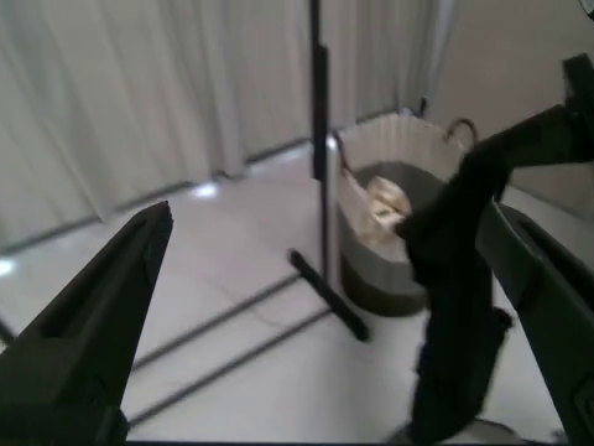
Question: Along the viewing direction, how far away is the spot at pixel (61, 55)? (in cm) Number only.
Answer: 124.7

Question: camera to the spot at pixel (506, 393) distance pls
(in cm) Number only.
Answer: 100.3

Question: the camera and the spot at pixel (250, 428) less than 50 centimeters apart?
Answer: No.

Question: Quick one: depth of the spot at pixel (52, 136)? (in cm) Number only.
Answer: 132.5

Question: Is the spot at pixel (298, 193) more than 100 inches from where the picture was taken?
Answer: No.

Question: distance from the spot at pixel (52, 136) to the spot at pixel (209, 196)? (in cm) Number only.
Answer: 59.5

